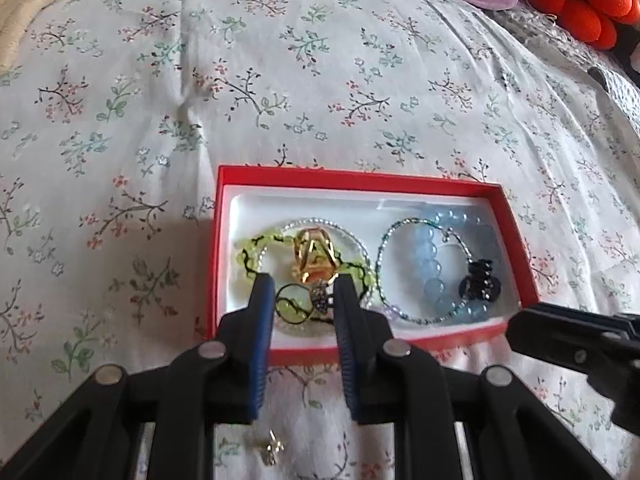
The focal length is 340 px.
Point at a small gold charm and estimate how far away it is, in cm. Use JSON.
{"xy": [316, 262], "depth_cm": 16.4}
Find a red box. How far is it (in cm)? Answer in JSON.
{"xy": [236, 182], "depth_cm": 17.9}
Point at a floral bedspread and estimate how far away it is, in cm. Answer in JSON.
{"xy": [42, 204], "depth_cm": 18.7}
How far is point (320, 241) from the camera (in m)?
0.170
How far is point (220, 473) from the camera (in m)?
0.128
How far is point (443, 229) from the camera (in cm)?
19.0
